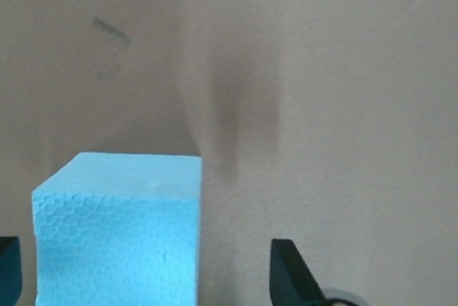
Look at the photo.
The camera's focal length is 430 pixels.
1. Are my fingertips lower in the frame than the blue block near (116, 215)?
Yes
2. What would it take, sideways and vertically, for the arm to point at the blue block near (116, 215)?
Left: 0.9cm, up: 2.5cm
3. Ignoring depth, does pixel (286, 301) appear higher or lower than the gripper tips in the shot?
Lower
